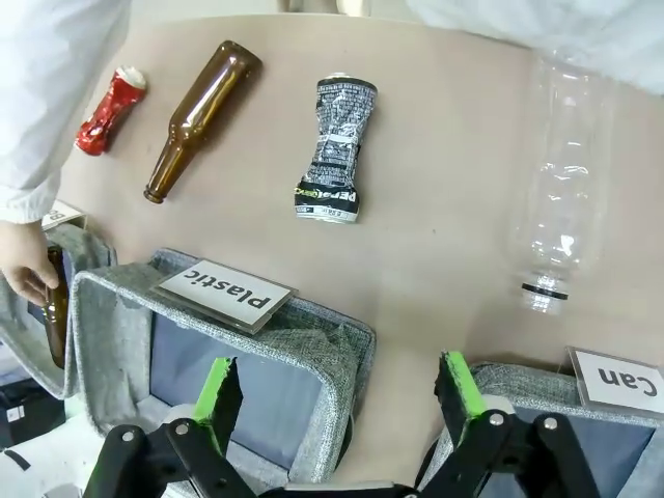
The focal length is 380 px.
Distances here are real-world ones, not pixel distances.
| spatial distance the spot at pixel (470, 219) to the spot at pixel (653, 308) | 21.3 centimeters. |
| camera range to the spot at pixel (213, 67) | 34.9 centimeters. |
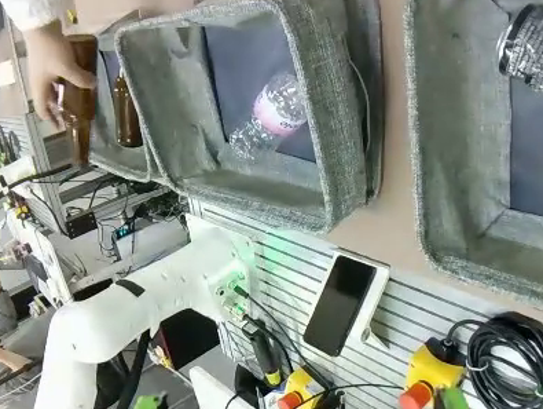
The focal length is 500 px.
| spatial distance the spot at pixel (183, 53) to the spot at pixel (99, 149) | 37.2 centimeters. |
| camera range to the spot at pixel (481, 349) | 60.1 centimeters. |
